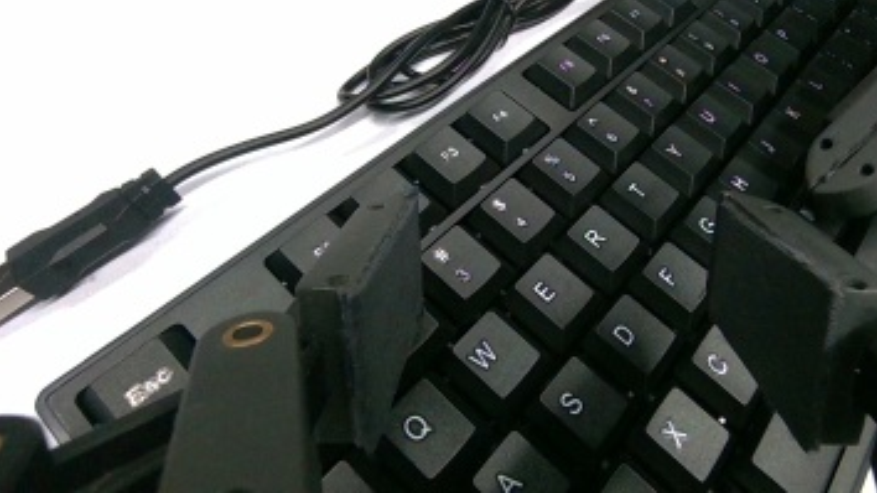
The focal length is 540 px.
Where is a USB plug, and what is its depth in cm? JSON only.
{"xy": [63, 251], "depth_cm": 11.8}
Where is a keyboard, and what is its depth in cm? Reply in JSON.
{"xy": [580, 387], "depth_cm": 10.7}
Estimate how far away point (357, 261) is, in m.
0.072
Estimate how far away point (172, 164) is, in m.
0.145
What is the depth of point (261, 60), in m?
0.172
